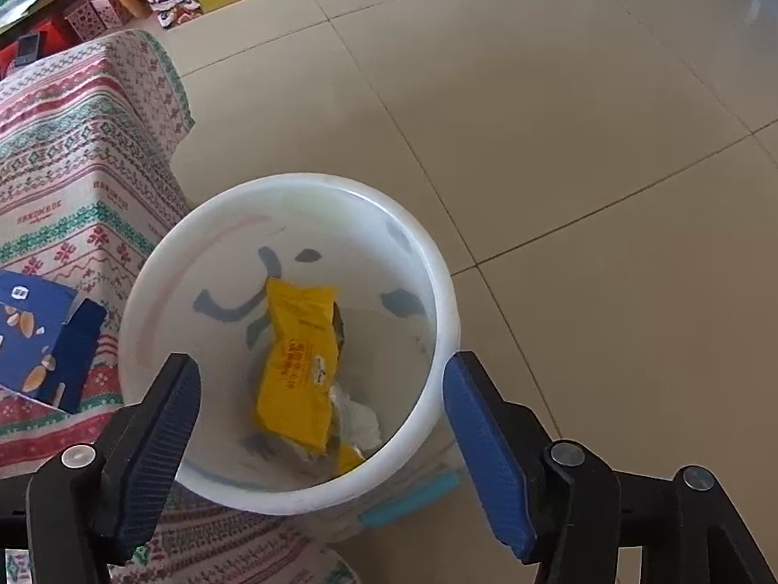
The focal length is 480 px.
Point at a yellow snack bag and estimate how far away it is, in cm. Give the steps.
Pixel: (291, 406)
Edge pixels: (292, 440), (304, 288)
Span in pixels = sqrt((304 - 292)^2 + (440 - 288)^2) = 152 px
Actual span: about 11.0 cm
Distance = focal length * actual span / span in pixels = 480 * 11.0 / 152 = 34.7 cm
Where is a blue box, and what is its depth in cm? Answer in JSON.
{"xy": [29, 332], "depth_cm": 23.1}
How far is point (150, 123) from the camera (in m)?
0.51
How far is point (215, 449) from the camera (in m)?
0.27
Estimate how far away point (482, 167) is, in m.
0.63
